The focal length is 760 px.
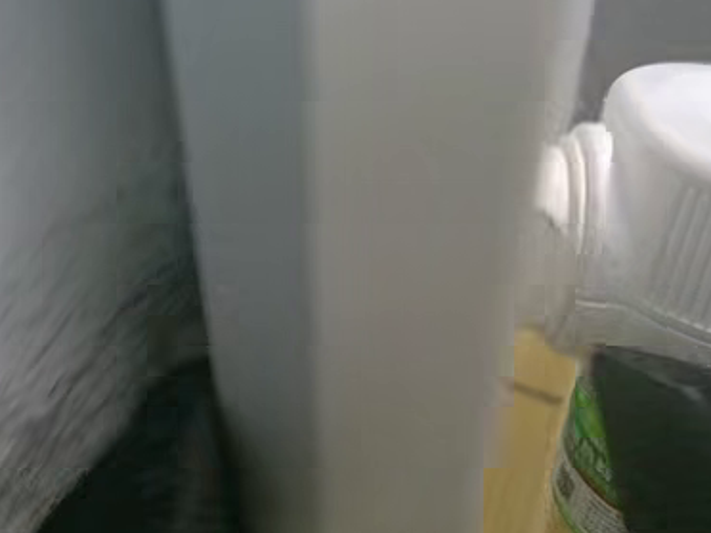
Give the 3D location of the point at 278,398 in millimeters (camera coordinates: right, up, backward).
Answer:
(-7, -13, -73)

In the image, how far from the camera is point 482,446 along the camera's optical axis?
0.254ft

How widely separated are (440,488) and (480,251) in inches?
1.10

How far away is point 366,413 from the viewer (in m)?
0.072

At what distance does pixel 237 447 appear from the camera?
0.256 ft

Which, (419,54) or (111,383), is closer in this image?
(419,54)

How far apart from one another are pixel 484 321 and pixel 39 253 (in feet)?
0.141

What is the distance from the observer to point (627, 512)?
0.266 ft

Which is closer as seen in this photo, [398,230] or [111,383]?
[398,230]

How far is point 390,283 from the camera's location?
6.4 cm

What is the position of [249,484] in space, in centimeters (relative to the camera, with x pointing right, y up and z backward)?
(-1.1, -2.3, -7.9)

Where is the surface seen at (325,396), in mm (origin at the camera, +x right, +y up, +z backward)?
(-3, -12, -71)

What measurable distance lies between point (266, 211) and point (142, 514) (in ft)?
0.093

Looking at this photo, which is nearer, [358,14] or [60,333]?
[358,14]

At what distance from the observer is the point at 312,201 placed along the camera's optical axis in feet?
0.200

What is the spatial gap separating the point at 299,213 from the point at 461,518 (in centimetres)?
4.2

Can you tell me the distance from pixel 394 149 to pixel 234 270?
18 mm

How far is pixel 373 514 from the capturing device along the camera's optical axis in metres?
0.078

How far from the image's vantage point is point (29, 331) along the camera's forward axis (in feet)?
0.245

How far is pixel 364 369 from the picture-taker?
0.227 ft
